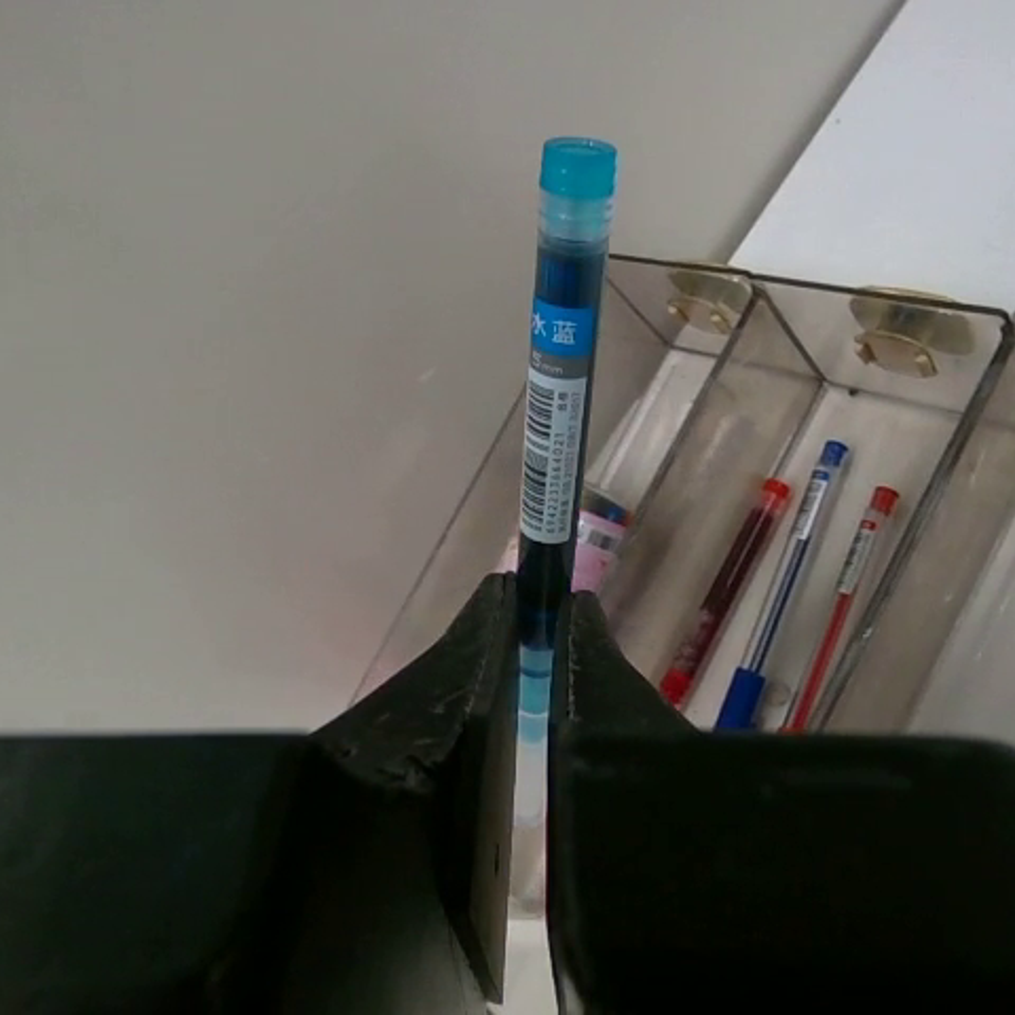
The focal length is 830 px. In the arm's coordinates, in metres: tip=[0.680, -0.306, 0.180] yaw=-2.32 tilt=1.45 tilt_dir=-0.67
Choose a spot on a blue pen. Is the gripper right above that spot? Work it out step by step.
Blue pen: pixel (559, 402)
Where the gripper would land: (826, 773)
Error right in the picture ~ 0.027 m (measured parallel to the ground, though from here the point appears left of the landing spot)
Error up in the picture ~ 0.014 m
Picture right, in the arm's axes = (cos(yaw), sin(yaw)) = (cos(-2.32), sin(-2.32)) = (-0.681, -0.732)
Picture up, in the arm's axes = (-sin(yaw), cos(yaw)) = (0.732, -0.681)
Move = error right * picture right + error up * picture up = 0.027 * (-0.681, -0.732) + 0.014 * (0.732, -0.681) = (-0.008, -0.029) m
Target = tip + move = (0.680, -0.306) + (-0.008, -0.029) = (0.672, -0.335) m
Length of the move = sqrt((-0.008)**2 + (-0.029)**2) = 0.030 m
Lined up (within 0.02 m)? 0.030 >= 0.02, so no
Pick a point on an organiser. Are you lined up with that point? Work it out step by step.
Organiser: pixel (999, 529)
Where the gripper would land: (826, 773)
Error right in the picture ~ 0.065 m
Error up in the picture ~ 0.063 m
Picture right, in the arm's axes = (cos(yaw), sin(yaw)) = (cos(-2.32), sin(-2.32)) = (-0.681, -0.732)
Picture up, in the arm's axes = (-sin(yaw), cos(yaw)) = (0.732, -0.681)
Move = error right * picture right + error up * picture up = 0.065 * (-0.681, -0.732) + 0.063 * (0.732, -0.681) = (0.002, -0.090) m
Target = tip + move = (0.680, -0.306) + (0.002, -0.090) = (0.682, -0.396) m
Length of the move = sqrt(0.002**2 + (-0.090)**2) = 0.090 m
Lined up (within 0.02 m)? 0.090 >= 0.02, so no
